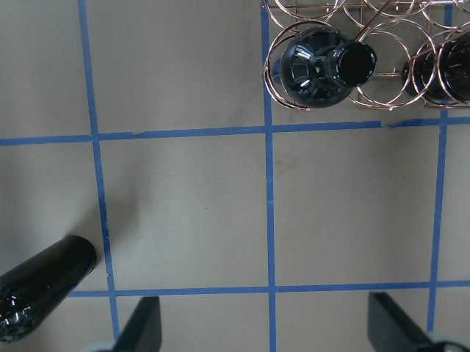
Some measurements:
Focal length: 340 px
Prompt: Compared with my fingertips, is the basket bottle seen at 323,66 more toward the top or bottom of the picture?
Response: The basket bottle seen at 323,66 is closer to the top edge than the fingertips.

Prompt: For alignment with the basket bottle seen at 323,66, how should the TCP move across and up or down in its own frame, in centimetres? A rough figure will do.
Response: Move the gripper 5 centimetres to the right and 13 centimetres up.

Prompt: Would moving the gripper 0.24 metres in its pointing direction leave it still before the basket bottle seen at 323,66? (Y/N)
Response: N.

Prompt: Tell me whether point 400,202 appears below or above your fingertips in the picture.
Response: In the picture, point 400,202 is above the fingertips.

